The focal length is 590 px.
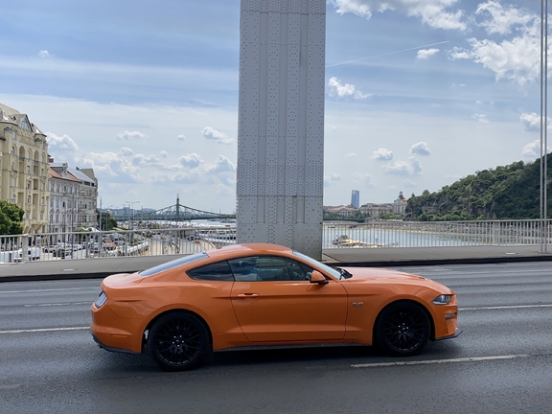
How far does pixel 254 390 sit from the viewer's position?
18.8ft

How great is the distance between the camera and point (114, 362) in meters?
6.88

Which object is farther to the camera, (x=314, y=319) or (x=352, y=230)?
(x=352, y=230)

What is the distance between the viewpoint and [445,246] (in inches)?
913

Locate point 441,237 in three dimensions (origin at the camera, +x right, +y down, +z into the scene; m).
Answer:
(6.56, 1.20, 23.19)

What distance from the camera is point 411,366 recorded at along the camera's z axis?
21.2 ft

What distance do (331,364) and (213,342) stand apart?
4.44ft

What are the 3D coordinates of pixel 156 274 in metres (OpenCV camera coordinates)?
(-1.38, 0.78, 6.78)

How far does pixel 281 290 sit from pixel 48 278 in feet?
40.2

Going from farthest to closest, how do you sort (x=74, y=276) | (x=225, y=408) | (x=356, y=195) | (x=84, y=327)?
1. (x=356, y=195)
2. (x=74, y=276)
3. (x=84, y=327)
4. (x=225, y=408)

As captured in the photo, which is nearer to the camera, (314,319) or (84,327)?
(314,319)

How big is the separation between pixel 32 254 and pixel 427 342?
1735 cm

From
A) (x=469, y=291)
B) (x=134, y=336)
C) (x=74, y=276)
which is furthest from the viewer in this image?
(x=74, y=276)

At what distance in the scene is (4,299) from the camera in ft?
42.1

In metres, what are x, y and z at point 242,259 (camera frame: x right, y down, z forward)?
(-0.39, 0.61, 6.84)

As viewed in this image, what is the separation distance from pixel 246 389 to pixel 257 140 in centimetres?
1232

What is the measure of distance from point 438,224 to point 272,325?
17.7 m

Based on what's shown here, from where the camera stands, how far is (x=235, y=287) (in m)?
6.61

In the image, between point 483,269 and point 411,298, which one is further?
point 483,269

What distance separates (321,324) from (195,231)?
582 inches

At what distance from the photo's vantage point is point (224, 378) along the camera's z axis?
243 inches

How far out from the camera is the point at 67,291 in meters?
13.9

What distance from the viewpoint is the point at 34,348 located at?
7.72 meters
